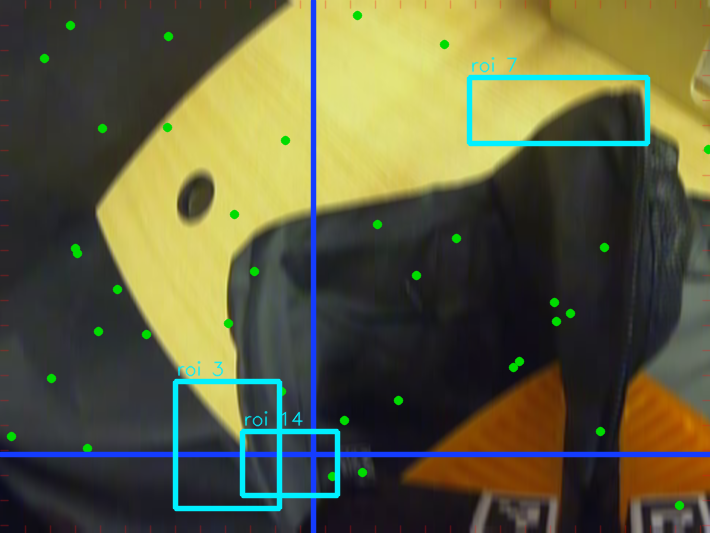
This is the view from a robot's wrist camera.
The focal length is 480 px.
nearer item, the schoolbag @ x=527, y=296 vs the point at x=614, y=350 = point at x=614, y=350
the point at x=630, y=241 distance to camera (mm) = 102
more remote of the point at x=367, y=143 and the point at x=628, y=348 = point at x=367, y=143
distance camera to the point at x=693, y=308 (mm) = 262
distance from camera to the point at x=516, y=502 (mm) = 73
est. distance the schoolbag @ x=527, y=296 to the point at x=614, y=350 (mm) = 215
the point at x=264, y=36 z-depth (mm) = 541
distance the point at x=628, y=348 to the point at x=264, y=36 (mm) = 595
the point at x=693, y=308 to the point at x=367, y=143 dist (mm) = 330
